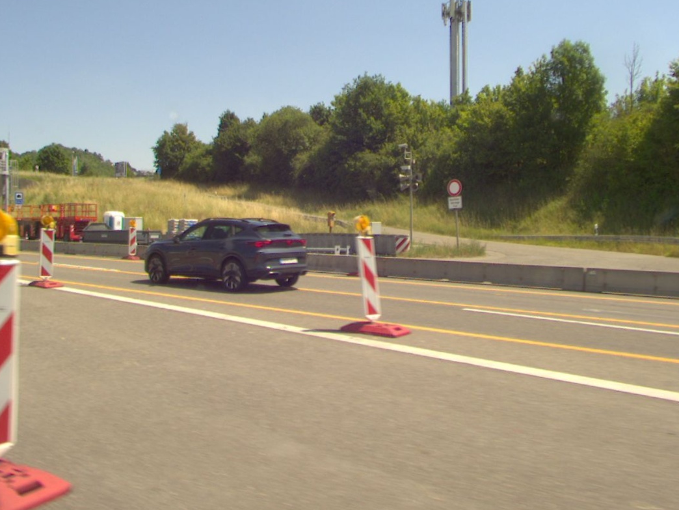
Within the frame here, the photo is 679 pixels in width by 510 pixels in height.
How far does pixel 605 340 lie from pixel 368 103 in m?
50.7

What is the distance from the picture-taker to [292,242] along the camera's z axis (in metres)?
12.9

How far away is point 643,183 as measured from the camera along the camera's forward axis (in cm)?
3767

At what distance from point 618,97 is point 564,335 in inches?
1786

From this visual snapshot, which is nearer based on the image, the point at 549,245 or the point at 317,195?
the point at 549,245

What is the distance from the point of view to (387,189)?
54.0 meters

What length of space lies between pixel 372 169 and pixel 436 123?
10221 millimetres

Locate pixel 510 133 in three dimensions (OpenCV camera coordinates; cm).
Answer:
(1222, -840, 4573)

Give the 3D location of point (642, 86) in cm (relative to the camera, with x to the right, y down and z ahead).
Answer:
(2123, -1138, 4490)

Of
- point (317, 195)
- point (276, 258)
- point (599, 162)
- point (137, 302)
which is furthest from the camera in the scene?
point (317, 195)

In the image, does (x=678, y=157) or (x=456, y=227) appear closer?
(x=678, y=157)

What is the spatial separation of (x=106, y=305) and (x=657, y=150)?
32.5m

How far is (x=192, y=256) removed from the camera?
562 inches

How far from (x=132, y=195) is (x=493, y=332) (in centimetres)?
5672

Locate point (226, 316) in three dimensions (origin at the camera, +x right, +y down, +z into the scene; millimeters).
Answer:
(-1770, 904, 9946)

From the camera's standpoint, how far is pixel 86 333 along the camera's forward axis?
27.2 feet

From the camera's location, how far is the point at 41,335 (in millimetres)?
8224

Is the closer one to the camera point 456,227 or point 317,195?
point 456,227

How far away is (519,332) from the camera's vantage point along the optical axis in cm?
888

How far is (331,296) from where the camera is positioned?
12.8m

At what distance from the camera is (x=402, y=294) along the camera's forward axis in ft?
44.8

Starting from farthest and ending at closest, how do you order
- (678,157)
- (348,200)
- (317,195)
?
(317,195) > (348,200) > (678,157)

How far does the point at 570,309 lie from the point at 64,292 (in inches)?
385
